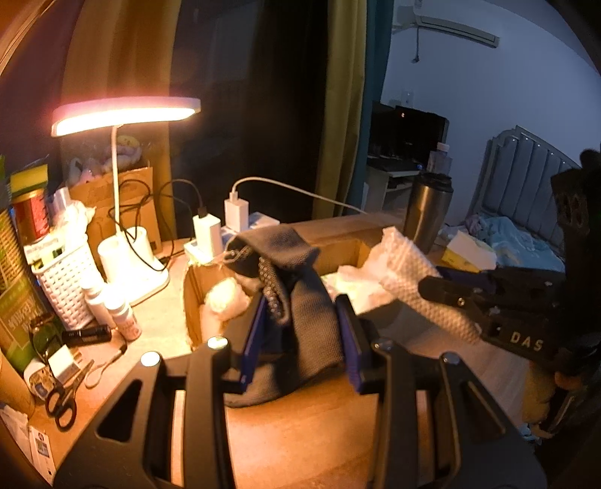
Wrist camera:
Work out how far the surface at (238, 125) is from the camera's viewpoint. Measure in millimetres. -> 742 millimetres.
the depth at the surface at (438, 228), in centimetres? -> 41.1 centimetres.
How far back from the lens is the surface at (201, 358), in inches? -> 2.7 inches.
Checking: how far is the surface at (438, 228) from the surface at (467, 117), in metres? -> 1.829 metres.
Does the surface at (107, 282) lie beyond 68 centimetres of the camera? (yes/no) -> No.
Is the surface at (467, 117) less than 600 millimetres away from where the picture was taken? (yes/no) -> No.
